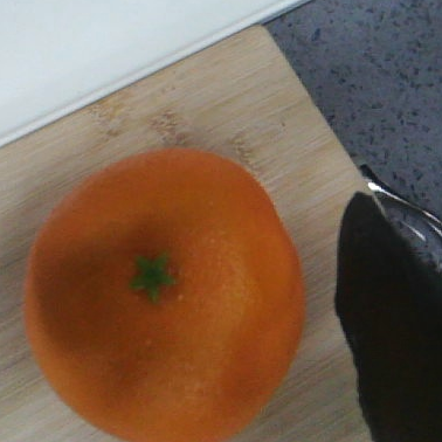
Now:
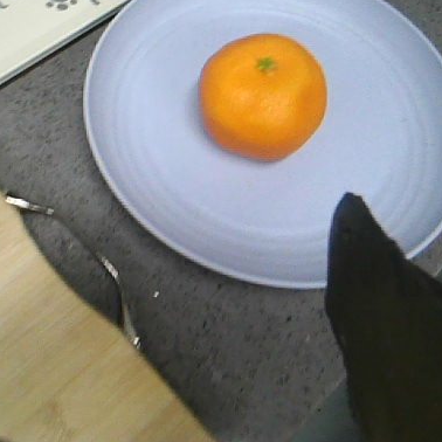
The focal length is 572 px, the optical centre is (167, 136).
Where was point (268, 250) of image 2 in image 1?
out of view
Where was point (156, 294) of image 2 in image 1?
out of view
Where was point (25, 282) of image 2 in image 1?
hidden
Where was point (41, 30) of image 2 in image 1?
out of view
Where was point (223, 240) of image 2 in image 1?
out of view
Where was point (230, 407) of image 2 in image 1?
out of view
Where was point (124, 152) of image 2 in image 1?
out of view
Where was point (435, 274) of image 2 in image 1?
out of view
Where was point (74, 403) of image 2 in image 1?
out of view
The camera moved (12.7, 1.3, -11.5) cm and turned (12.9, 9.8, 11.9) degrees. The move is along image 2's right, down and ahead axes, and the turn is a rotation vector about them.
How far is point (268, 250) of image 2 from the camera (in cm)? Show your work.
Match in image 1: out of view, so can't triangulate
Depth ≈ 31.8 cm
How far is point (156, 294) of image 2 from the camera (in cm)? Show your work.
Match in image 1: out of view, so can't triangulate
Depth ≈ 30.6 cm
